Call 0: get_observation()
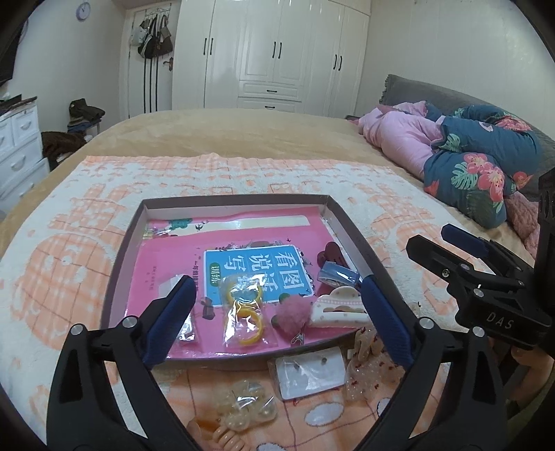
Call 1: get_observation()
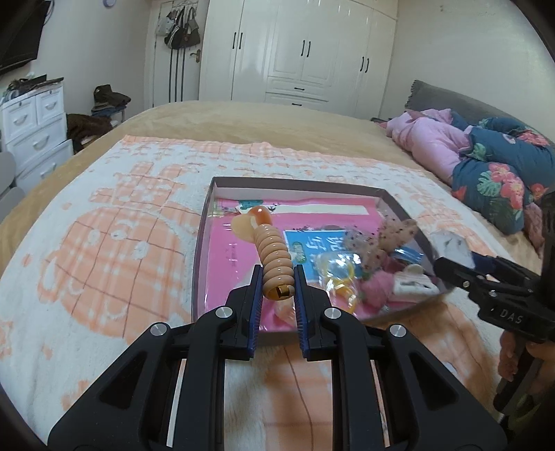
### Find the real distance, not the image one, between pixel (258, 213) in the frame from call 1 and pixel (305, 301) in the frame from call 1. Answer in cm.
About 8.4 centimetres, straight-line.

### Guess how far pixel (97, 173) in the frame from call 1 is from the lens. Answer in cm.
Looks like 32.3 centimetres.

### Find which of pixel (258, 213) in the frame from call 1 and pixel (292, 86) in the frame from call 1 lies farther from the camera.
Pixel (292, 86) in the frame from call 1, I'd say.

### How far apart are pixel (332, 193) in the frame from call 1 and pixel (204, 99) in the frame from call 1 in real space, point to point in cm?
Straight line: 241.3 centimetres.

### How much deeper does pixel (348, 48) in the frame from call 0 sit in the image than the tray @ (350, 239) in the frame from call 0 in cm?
Depth difference is 164.7 centimetres.

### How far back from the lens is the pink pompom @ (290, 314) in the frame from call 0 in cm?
17.7 centimetres, roughly.

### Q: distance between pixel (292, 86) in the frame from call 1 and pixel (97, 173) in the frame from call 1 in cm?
About 242.1 centimetres.

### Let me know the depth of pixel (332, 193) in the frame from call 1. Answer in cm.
Around 34.2 centimetres.

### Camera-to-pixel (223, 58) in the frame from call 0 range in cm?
Depth: 182.4 centimetres.

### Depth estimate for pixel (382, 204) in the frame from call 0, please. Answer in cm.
I'd say 41.6 centimetres.

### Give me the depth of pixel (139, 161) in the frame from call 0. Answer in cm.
It's roughly 46.0 centimetres from the lens.

